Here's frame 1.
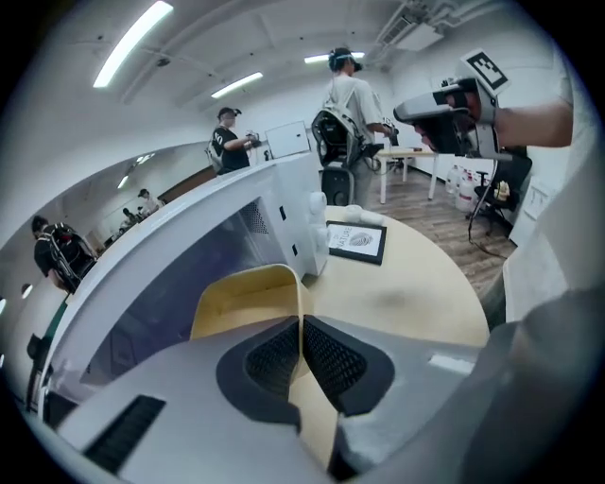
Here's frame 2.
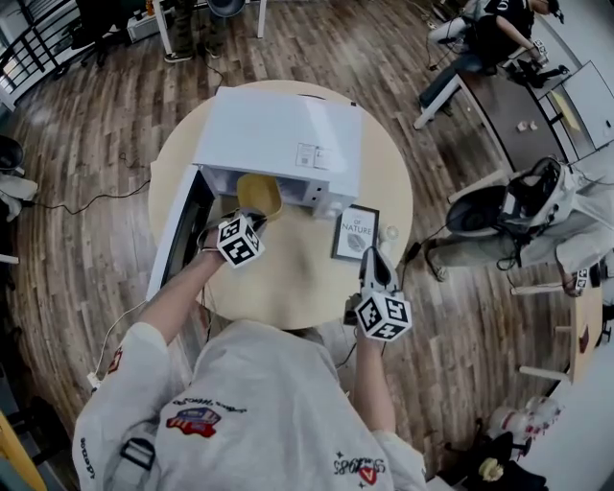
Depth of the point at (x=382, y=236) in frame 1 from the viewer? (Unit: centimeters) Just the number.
37.8
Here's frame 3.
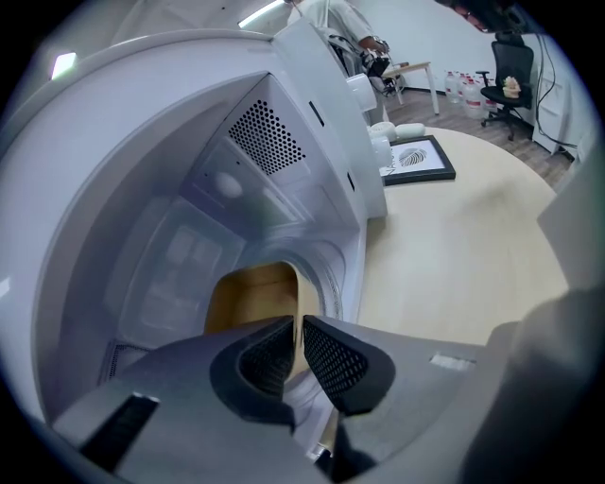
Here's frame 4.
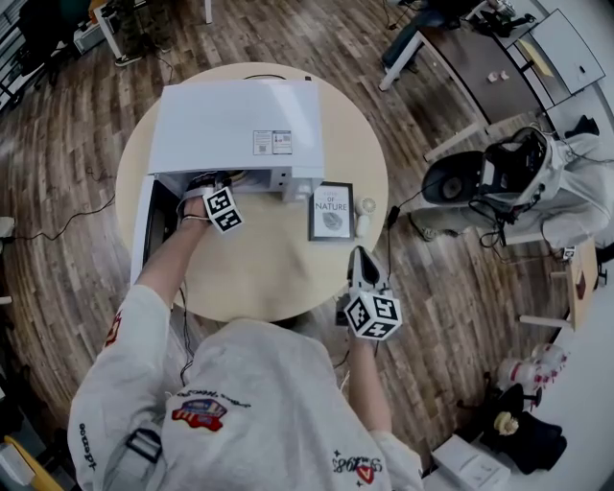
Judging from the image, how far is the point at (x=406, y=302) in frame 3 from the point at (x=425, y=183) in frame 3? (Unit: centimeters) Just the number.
21.9
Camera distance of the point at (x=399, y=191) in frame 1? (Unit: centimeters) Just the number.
231.3
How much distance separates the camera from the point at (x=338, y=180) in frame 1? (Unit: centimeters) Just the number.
108.7
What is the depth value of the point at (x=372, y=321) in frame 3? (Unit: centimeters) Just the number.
16.2
